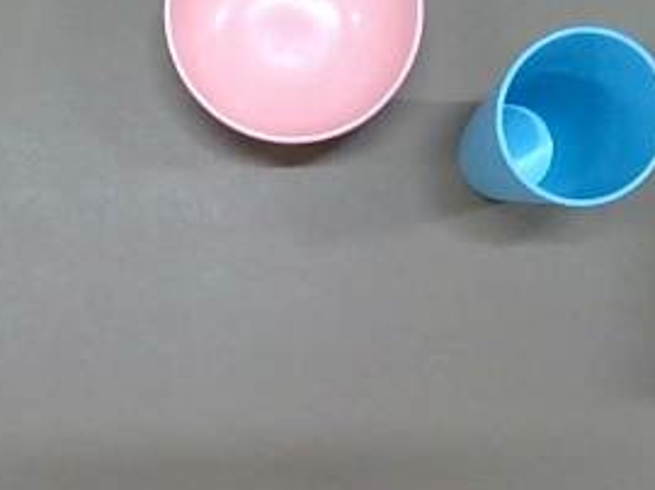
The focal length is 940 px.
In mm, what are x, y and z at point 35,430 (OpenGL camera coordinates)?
(-172, -109, -531)

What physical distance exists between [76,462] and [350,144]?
24.8cm

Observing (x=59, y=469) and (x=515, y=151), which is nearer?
(x=59, y=469)

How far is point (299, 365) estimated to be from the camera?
56.0 centimetres

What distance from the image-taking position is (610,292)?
593 millimetres

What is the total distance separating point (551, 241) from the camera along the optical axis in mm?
590

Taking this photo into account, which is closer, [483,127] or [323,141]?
[483,127]

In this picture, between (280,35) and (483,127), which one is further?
(280,35)

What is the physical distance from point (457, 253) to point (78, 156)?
23.0cm

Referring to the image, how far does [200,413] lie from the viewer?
1.799 feet

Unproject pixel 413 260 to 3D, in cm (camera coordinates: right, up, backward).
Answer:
(4.9, -1.1, -57.6)

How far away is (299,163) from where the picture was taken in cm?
56.9

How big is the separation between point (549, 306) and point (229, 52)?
0.240 metres

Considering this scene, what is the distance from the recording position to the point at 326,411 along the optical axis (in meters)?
0.561

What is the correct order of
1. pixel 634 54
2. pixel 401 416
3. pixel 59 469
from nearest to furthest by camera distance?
pixel 634 54, pixel 59 469, pixel 401 416

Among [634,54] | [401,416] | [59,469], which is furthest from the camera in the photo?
[401,416]

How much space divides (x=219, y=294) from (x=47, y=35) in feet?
0.596

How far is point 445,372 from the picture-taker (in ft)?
1.883

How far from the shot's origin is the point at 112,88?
21.81 inches

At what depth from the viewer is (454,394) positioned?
574 millimetres

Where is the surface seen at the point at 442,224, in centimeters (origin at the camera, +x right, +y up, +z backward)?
(6.6, 1.0, -58.0)

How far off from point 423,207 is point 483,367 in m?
0.102

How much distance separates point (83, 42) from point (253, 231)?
14.8cm
